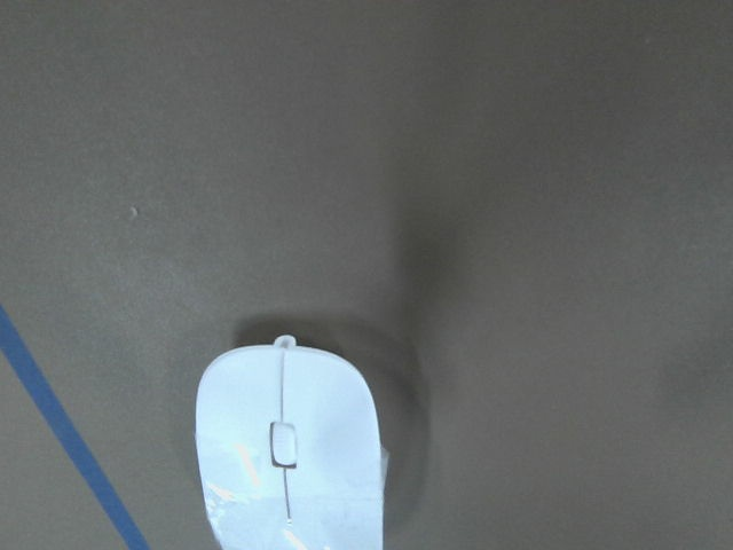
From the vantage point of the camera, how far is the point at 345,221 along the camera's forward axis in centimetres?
14.7

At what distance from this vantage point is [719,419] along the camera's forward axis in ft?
0.556

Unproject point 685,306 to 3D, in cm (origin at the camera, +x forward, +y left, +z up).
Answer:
(15.0, -9.0, -0.8)

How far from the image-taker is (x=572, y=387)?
169 mm

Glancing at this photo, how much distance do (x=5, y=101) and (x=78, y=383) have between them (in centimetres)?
9.9

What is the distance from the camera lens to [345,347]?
170 millimetres

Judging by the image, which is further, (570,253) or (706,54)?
(570,253)

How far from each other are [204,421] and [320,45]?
113 millimetres

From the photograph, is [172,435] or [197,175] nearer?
[197,175]

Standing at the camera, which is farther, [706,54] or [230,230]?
[230,230]

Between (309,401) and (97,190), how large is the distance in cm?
8.5

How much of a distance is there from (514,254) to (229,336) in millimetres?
92

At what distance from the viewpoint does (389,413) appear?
0.182 m

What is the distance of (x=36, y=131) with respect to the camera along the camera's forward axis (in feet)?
0.464

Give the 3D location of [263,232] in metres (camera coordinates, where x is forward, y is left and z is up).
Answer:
(0.151, 0.029, 0.013)

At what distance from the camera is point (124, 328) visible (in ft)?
0.571

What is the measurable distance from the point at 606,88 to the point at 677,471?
0.136 m

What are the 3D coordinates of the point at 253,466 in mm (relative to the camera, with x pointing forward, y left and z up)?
(164, 35, -59)

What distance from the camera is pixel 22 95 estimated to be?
137 millimetres

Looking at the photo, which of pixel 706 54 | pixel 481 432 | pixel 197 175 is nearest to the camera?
pixel 706 54

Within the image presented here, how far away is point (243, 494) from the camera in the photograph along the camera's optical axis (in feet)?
0.556

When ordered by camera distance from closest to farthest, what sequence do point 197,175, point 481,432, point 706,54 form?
1. point 706,54
2. point 197,175
3. point 481,432

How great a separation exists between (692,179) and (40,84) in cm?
16.6
